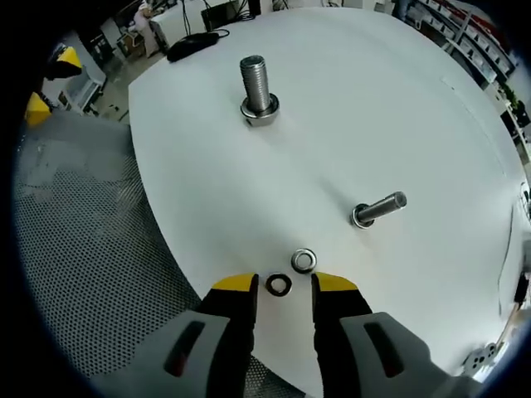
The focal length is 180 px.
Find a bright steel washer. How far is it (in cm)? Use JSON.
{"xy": [304, 260], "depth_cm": 12.5}
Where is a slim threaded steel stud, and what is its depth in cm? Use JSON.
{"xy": [379, 208], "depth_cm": 9.2}
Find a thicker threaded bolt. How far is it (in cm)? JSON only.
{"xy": [257, 87], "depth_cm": 11.7}
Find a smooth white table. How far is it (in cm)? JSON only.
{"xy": [207, 191], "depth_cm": 14.4}
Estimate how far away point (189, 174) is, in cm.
14.9
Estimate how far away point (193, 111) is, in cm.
17.1
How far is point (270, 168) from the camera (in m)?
0.146
